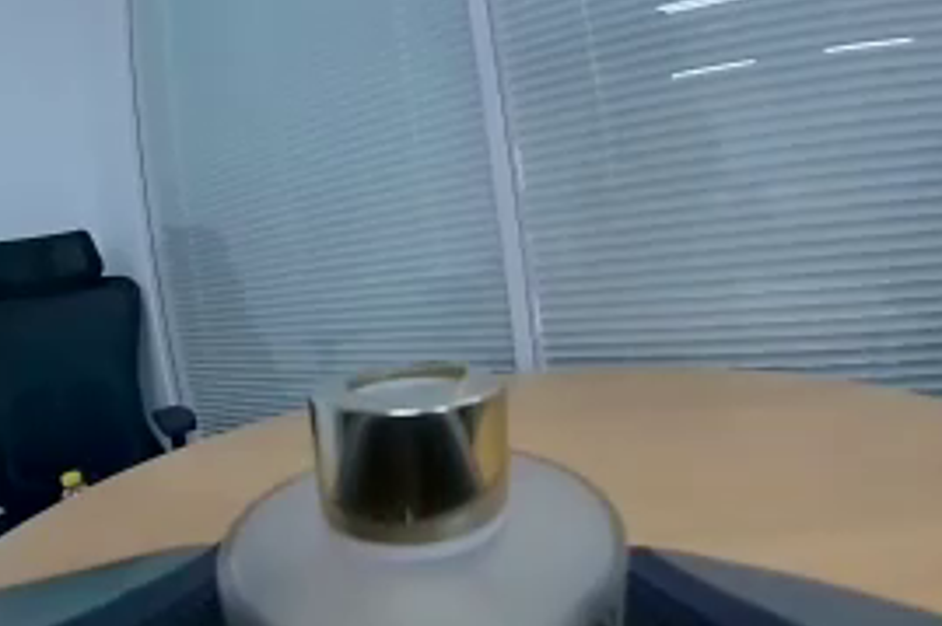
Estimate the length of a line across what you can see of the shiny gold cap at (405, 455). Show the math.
Physical span ≈ 2.8 cm
Edge pixels: (316, 466), (507, 444)
Apparent span = √((507 − 316)² + (466 − 444)²) = 192 px
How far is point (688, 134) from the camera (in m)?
0.707
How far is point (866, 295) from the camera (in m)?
0.605
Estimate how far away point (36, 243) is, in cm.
130.2
